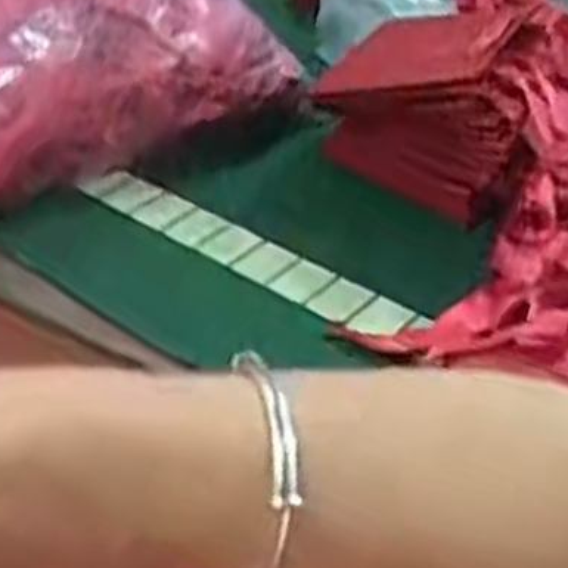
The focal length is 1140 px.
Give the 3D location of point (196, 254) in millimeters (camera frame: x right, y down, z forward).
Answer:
(-59, -20, 776)

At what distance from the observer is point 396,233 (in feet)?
3.051

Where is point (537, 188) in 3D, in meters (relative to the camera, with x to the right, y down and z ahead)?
(0.166, -0.062, 0.735)

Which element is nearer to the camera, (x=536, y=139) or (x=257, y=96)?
(x=536, y=139)

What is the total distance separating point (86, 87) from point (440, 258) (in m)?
0.315

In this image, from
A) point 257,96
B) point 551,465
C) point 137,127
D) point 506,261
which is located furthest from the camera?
point 257,96

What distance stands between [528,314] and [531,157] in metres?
0.117

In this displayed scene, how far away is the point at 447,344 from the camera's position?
67.3 centimetres

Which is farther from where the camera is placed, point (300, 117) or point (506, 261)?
point (300, 117)

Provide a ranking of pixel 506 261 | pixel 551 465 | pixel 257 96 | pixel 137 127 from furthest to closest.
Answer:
pixel 257 96, pixel 137 127, pixel 506 261, pixel 551 465

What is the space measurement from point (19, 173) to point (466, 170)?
0.308 m

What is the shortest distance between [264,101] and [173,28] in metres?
0.135

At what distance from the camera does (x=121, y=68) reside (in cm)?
79.1

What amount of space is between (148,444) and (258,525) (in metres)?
0.033

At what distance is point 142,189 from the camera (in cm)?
81.8

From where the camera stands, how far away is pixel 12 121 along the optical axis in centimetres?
77.4

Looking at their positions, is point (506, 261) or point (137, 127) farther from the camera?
point (137, 127)

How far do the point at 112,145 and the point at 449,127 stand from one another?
9.42 inches

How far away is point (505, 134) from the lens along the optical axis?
0.759m

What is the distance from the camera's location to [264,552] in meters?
0.268

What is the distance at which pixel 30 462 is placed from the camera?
246 millimetres

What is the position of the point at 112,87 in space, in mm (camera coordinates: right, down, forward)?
(-119, -137, 794)

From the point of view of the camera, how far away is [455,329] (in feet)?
2.232
